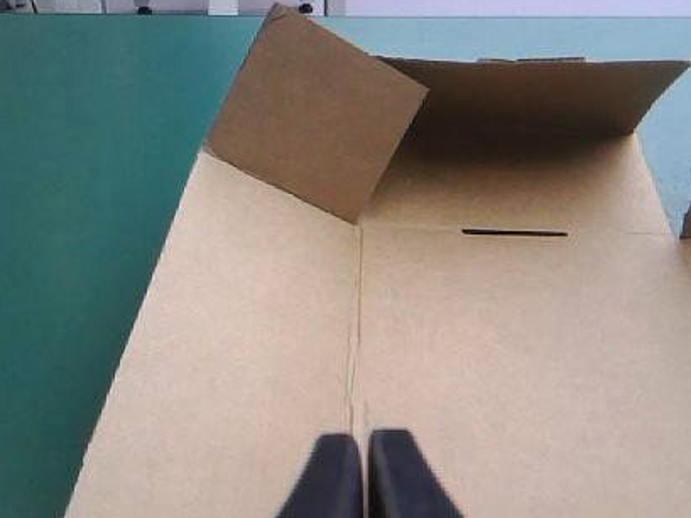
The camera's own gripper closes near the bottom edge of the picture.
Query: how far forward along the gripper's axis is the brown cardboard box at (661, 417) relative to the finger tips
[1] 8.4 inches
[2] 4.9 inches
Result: 1
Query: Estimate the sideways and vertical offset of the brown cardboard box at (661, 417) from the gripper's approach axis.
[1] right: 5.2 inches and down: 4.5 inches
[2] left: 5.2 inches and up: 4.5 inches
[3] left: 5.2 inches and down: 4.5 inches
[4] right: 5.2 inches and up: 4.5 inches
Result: 1
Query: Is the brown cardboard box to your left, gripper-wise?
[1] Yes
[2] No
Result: 2
